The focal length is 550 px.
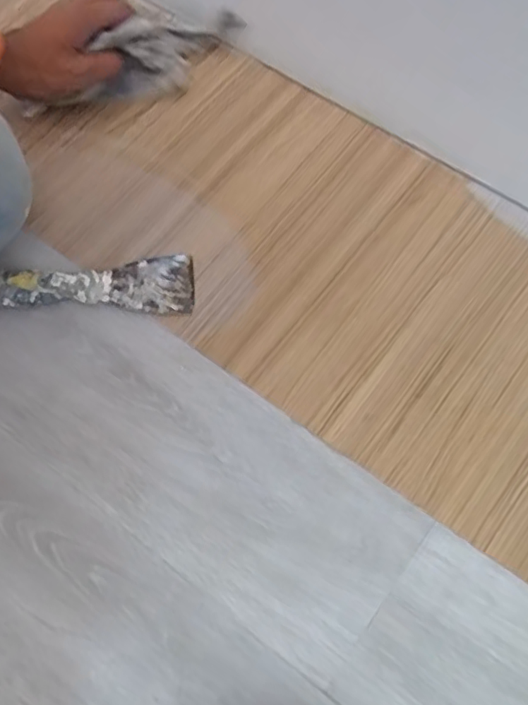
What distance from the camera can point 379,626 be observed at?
40.1 cm

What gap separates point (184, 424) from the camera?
46.5cm

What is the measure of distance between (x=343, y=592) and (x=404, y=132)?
431 millimetres

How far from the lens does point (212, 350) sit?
49.0 centimetres

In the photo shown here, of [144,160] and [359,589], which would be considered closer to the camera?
[359,589]

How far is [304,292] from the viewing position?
51.8 cm

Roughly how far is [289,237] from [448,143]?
170mm

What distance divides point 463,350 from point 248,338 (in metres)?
0.19

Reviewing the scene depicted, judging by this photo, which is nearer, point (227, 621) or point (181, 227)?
point (227, 621)

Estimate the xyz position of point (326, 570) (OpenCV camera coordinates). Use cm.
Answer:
(4.8, 16.8, 41.6)

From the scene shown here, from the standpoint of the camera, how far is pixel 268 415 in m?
0.47

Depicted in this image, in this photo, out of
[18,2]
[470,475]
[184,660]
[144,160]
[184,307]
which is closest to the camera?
[184,660]

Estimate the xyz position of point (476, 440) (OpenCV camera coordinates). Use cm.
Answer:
(17.4, 7.3, 45.9)

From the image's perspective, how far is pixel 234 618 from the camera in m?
0.40

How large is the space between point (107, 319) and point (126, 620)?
0.26 m

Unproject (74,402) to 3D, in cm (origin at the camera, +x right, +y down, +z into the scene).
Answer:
(-16.5, 4.4, 47.4)

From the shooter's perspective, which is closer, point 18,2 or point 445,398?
point 445,398

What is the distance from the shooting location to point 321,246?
1.759ft

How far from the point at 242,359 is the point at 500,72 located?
29.9 centimetres

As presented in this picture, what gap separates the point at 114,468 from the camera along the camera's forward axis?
44.8 centimetres

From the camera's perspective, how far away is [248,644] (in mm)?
396

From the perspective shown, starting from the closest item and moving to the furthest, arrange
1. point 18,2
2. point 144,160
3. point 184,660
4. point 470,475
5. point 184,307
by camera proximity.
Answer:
point 184,660 < point 470,475 < point 184,307 < point 144,160 < point 18,2

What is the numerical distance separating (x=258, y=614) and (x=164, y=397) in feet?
0.63
